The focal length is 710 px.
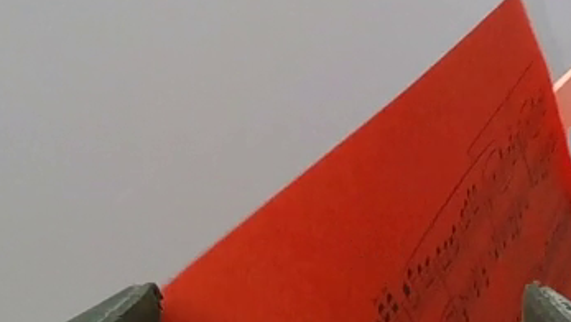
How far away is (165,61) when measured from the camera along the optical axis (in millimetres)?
537

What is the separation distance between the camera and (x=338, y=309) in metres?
0.159

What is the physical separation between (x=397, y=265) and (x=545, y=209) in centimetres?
10.9

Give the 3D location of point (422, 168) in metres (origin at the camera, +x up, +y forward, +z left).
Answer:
(-0.002, 0.192, -0.038)

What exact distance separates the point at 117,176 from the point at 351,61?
26.6 cm

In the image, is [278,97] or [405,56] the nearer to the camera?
[278,97]

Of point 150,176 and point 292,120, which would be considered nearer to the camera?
point 150,176

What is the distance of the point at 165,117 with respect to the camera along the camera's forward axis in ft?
1.738

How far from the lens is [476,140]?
0.719 feet

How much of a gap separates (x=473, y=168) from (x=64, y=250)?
328 mm

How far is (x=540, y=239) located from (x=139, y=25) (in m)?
0.360

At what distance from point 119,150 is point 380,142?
34.9 centimetres

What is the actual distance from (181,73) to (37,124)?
116 mm

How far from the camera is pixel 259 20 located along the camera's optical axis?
0.602 m

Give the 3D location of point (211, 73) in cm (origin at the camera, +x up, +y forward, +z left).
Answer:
(6.8, 56.1, 5.5)

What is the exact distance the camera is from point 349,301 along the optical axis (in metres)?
0.161

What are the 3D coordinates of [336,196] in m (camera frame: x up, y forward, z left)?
(-0.008, 0.167, -0.012)

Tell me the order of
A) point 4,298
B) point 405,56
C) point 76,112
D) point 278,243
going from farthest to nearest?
point 405,56, point 76,112, point 4,298, point 278,243

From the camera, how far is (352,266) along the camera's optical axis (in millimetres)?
164

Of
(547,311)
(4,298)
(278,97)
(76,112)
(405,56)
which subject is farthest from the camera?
(405,56)

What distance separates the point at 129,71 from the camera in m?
0.517

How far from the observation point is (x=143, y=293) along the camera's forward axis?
0.468 feet

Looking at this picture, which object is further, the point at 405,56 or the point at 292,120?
the point at 405,56
